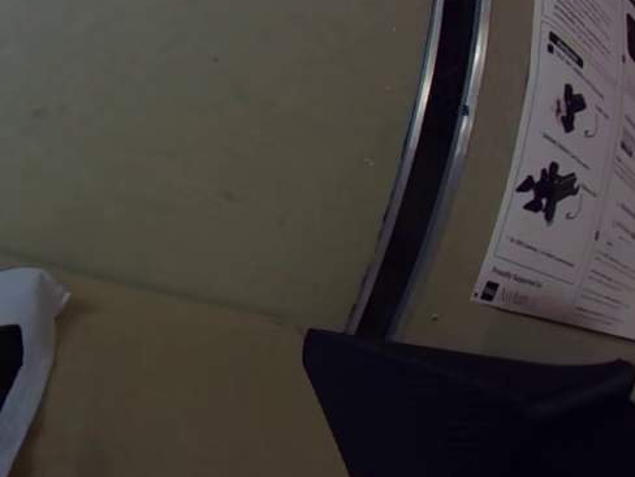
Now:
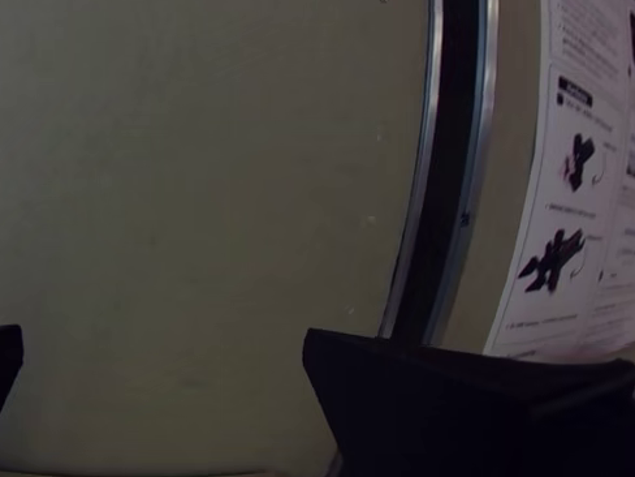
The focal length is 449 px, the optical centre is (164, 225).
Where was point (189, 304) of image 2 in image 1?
[235, 116]
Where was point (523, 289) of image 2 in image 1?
[521, 205]
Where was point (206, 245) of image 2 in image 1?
[255, 70]
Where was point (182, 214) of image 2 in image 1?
[240, 42]
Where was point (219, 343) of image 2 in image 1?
[255, 159]
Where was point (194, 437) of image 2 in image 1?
[219, 258]
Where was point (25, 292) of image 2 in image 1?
[103, 80]
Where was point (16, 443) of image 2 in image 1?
[51, 235]
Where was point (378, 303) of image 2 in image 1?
[391, 164]
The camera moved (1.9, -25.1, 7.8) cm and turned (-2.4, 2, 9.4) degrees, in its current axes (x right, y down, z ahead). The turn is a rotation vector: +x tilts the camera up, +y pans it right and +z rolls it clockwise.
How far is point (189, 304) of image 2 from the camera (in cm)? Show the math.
Same point in image 1: (235, 116)
Lens distortion: small
Corrected for the turn = (235, 116) rotated by (2.4, -2, -9.4) degrees = (199, 87)
Shift in y = 87 − 304 = -217 px
Pixels from centre = 87 − 225 = -138 px
Depth = (focal length × move down − pixels from centre × move ahead) ÷ shift = (449 × (-25.1) − (-138) × 7.8) ÷ (-217) = (-11269.9 − (-1076.4)) ÷ (-217) = -10193.5 ÷ (-217) = 47.0 cm
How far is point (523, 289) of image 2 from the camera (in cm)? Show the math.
Same point in image 1: (521, 205)
Lens distortion: too large to triangulate
Estimated depth ≈ 51.2 cm
